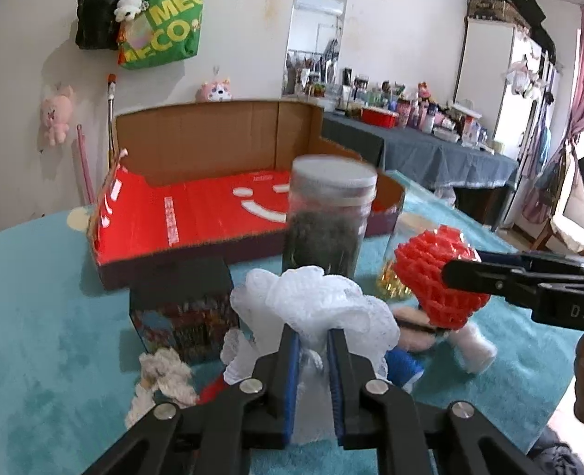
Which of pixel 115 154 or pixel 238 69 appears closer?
pixel 115 154

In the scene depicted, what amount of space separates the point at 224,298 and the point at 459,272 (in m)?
0.143

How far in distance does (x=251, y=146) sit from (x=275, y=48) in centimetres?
99.9

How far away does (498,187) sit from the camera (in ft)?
4.482

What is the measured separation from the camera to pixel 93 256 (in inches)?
8.32

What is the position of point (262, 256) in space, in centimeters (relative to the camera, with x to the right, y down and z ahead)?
(-3.1, 2.0, 29.7)

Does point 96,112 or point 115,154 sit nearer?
point 115,154

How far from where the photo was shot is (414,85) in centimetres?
152.4

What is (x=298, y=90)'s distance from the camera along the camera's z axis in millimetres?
1313

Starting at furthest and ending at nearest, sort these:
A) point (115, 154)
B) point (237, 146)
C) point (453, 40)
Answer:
point (453, 40) > point (237, 146) > point (115, 154)

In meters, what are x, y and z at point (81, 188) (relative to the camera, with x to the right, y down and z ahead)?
(-1.022, -0.259, 1.082)

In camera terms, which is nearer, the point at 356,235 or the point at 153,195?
the point at 356,235

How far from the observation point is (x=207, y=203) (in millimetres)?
399

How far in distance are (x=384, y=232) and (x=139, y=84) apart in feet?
4.024

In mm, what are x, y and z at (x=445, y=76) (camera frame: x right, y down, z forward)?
(1043, -1169, 1554)

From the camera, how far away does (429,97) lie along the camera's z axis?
1.484 m

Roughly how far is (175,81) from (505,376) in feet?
4.624

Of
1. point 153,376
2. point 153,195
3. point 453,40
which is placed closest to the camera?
point 153,376

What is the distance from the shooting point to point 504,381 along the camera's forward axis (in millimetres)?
171

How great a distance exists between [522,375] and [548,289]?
0.160 meters

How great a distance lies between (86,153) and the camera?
1.026 meters

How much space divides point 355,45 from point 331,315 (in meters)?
1.617

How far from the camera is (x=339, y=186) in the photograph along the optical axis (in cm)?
16.3
